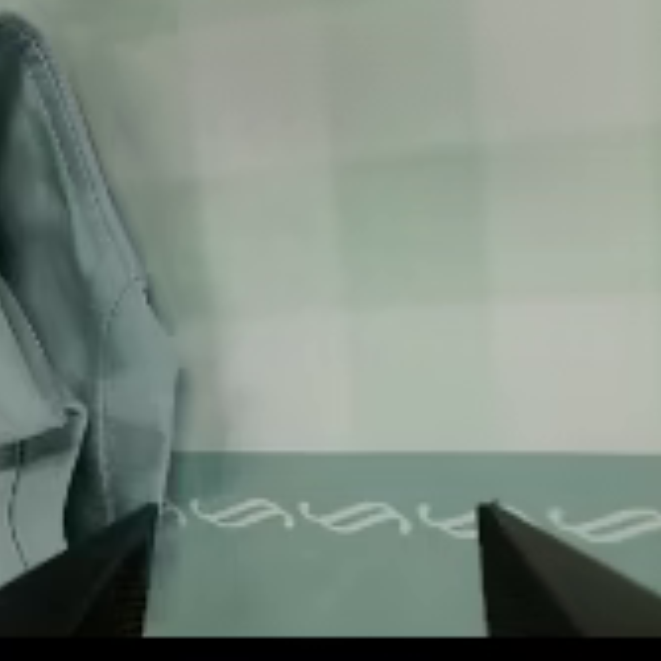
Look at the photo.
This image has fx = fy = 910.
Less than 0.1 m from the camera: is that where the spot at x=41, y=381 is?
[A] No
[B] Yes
[A] No
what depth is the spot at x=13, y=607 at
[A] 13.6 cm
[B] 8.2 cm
[A] 13.6 cm
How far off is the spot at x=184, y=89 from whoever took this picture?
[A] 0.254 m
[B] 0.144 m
[A] 0.254 m
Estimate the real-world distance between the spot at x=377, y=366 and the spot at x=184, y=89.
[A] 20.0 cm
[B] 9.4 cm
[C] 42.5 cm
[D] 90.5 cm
[B] 9.4 cm
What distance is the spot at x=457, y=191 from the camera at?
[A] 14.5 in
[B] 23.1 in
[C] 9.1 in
[C] 9.1 in
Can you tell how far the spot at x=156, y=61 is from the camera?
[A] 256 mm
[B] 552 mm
[A] 256 mm
